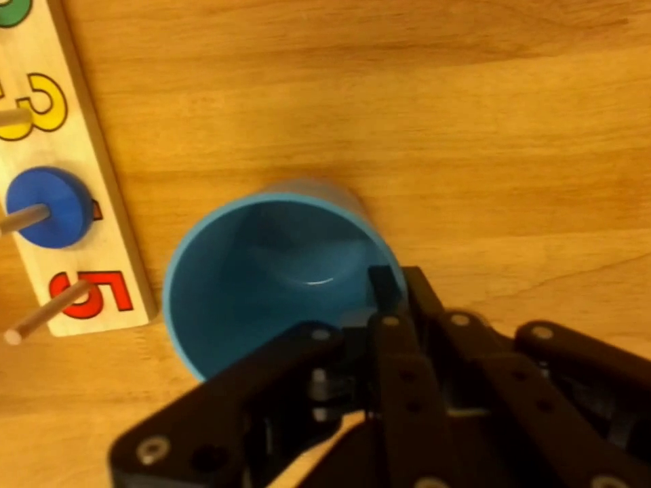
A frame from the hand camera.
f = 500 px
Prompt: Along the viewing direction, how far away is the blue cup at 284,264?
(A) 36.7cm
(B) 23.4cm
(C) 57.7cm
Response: B

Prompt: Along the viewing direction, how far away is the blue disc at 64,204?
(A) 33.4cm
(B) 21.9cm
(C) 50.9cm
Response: B

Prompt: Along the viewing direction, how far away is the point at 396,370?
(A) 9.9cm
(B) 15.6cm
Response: A

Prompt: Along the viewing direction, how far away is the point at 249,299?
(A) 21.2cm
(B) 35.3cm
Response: A

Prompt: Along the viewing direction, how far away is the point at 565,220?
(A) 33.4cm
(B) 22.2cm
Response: B

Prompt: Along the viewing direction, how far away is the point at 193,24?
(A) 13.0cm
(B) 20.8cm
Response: B

